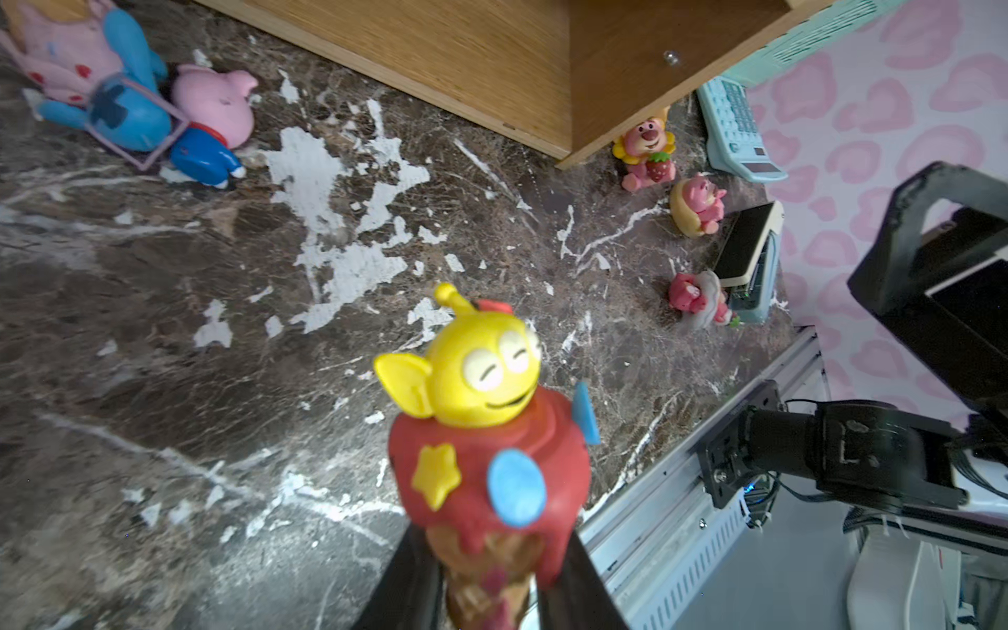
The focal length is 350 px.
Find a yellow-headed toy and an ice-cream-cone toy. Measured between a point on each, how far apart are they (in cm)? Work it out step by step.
Yellow-headed toy: at (470, 386), depth ≈ 6.1 cm
Ice-cream-cone toy: at (488, 438), depth ≈ 6.2 cm
Difference across the image ≈ 0.9 cm
Depth difference = 6.2 - 6.1 = 0.1 cm
Distance = √(difference across the image² + depth difference²) = √(0.9² + 0.1²) = 0.9 cm
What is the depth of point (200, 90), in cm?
15.2
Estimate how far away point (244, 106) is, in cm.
16.5
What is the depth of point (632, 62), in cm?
23.7
